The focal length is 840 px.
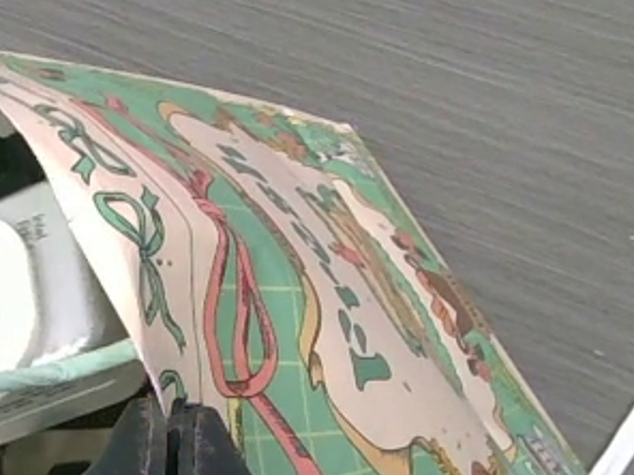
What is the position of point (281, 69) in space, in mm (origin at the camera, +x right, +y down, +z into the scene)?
(-22, -97, 501)

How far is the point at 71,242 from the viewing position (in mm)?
159

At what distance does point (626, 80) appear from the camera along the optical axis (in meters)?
0.48

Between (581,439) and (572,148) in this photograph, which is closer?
(581,439)

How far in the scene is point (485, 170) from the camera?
0.47 metres

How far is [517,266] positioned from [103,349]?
32.7 centimetres

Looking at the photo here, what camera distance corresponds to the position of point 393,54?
0.50 metres

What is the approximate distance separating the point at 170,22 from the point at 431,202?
0.20m

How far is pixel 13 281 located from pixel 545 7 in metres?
0.42

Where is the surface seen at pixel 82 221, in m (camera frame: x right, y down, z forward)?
(-0.041, -0.003, 0.143)

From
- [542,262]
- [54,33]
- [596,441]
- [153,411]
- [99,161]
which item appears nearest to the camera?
[153,411]

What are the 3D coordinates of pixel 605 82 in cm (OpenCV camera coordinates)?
(15.2, -8.1, 48.6)

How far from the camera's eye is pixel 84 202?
14.5 centimetres

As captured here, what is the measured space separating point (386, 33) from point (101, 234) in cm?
38.9

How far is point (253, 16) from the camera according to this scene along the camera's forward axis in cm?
51.8

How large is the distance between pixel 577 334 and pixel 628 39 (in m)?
0.17

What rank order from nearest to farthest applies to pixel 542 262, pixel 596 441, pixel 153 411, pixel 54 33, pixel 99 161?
1. pixel 153 411
2. pixel 99 161
3. pixel 596 441
4. pixel 542 262
5. pixel 54 33

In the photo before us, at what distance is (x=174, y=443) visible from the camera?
0.12 m

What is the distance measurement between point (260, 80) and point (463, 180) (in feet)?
0.43

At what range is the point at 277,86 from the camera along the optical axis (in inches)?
19.57

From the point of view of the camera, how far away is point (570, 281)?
17.36 inches

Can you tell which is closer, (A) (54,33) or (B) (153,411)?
(B) (153,411)

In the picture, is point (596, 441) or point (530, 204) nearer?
point (596, 441)
